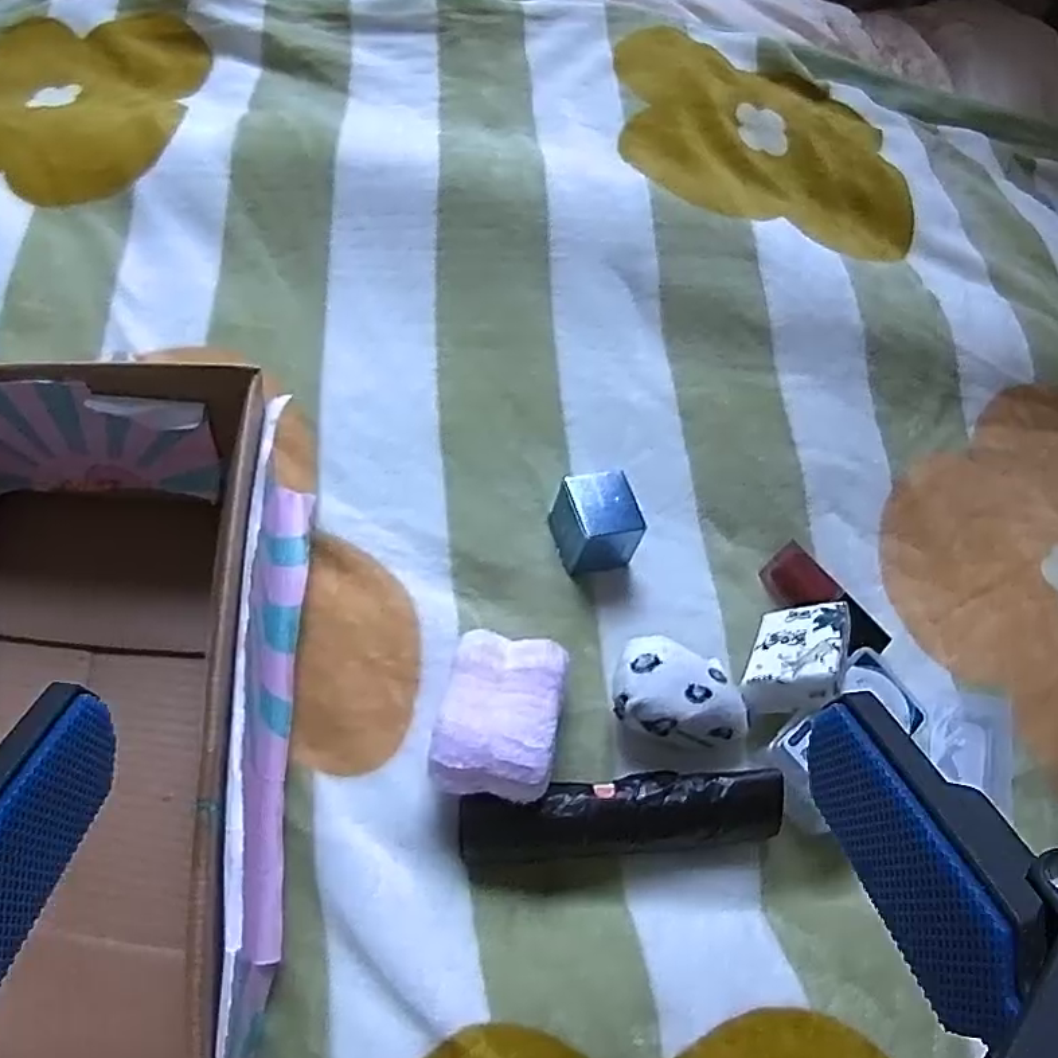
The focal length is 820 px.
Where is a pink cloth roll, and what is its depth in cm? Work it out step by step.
Location: (499, 714)
Edges: (441, 708), (558, 725)
Size in pixels = sqrt((558 - 441)**2 + (725 - 708)**2) = 118 px
Real size ~ 5.2 cm
Depth = focal length * real size / size in pixels = 820 * 5.2 / 118 = 36.1 cm
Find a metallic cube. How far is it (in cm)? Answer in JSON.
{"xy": [596, 519], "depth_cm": 41.1}
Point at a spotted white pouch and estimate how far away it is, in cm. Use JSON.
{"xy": [674, 697], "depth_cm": 37.5}
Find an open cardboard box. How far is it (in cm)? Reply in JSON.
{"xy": [148, 758], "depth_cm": 34.7}
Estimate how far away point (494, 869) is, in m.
0.351
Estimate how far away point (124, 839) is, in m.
0.325
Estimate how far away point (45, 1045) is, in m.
0.259
